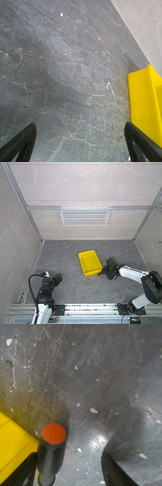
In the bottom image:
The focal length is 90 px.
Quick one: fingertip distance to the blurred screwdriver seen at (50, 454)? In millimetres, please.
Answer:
25 millimetres
